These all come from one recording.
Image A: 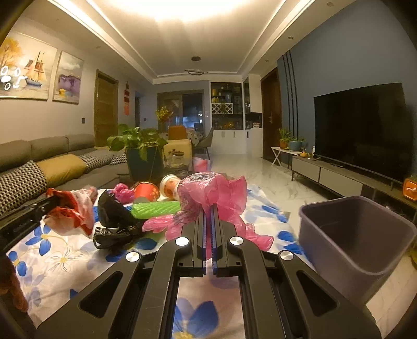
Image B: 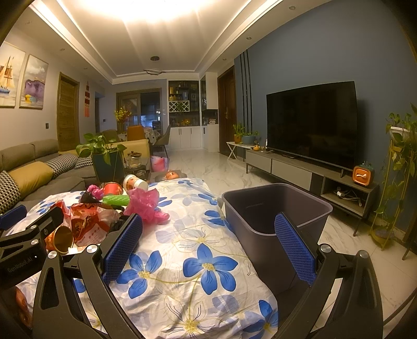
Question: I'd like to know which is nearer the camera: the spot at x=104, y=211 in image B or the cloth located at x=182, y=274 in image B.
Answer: cloth located at x=182, y=274 in image B

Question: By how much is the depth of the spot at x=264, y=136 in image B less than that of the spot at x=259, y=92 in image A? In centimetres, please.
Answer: 146

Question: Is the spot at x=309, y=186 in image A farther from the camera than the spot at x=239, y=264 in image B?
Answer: yes

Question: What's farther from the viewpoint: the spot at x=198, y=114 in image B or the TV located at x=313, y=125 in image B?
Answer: spot at x=198, y=114 in image B

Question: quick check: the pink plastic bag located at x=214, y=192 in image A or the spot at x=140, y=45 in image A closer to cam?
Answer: pink plastic bag located at x=214, y=192 in image A

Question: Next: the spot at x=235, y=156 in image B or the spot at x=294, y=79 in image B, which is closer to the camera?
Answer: spot at x=294, y=79 in image B

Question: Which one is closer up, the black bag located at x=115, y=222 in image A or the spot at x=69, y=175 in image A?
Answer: black bag located at x=115, y=222 in image A

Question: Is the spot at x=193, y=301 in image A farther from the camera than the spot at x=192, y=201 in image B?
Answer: no

